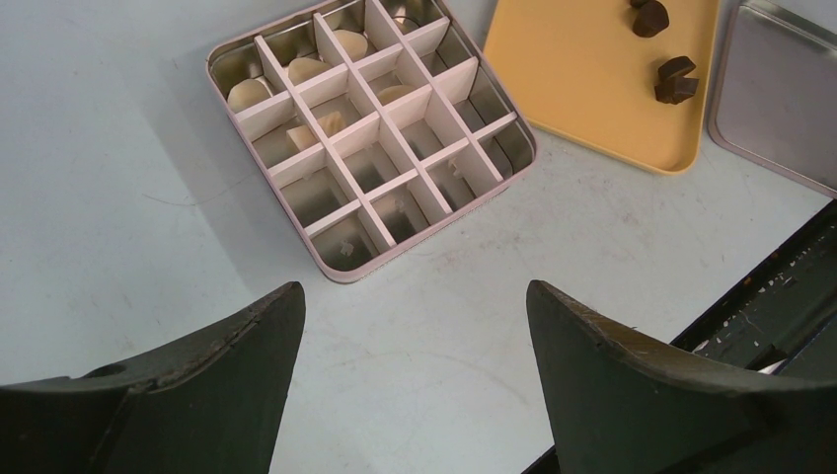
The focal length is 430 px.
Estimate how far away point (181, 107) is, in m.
0.329
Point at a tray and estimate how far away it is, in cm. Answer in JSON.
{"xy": [422, 137], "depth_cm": 35.2}
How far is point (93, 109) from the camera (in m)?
0.317
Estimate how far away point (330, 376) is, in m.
0.309
